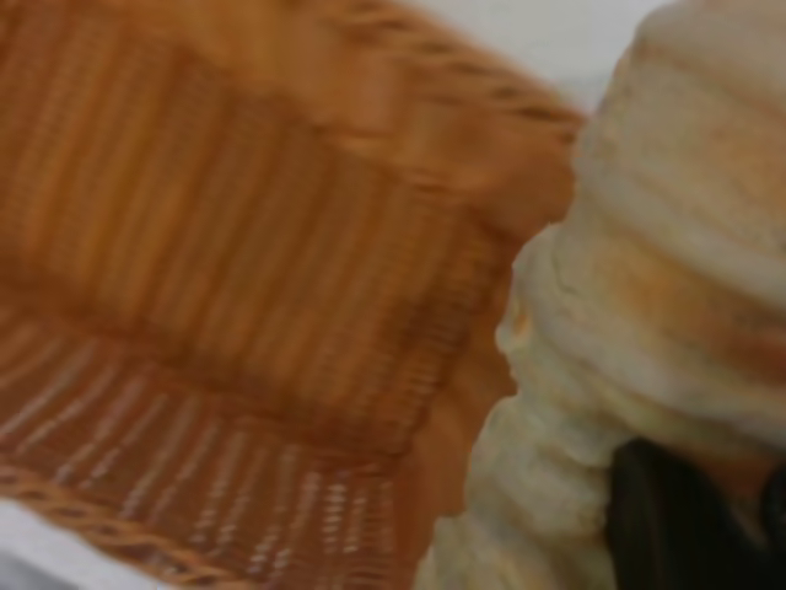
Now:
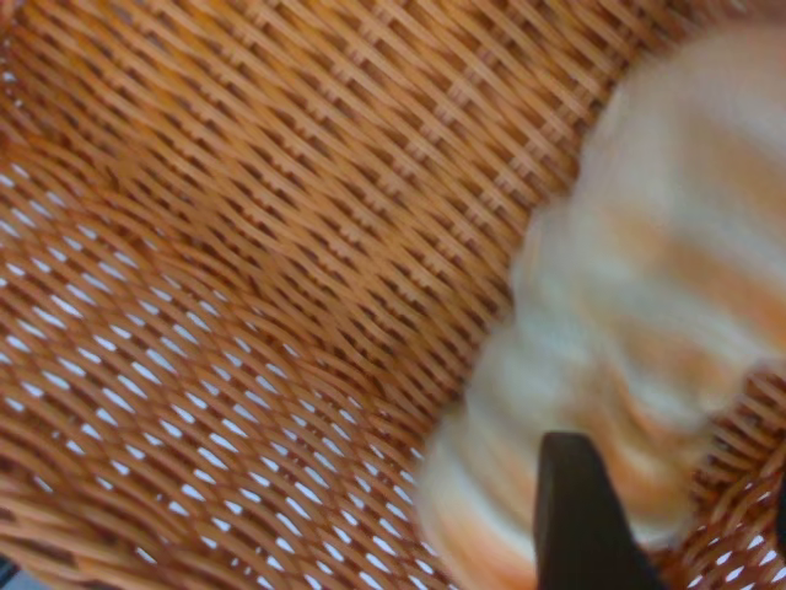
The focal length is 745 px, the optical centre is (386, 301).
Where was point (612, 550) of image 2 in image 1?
on the gripper
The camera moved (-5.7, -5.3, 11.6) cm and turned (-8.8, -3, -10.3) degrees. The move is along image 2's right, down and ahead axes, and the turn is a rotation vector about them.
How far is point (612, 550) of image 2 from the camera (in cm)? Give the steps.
Same point in image 1: it moves with the camera, so can't triangulate
Depth by eye: about 9.0 cm
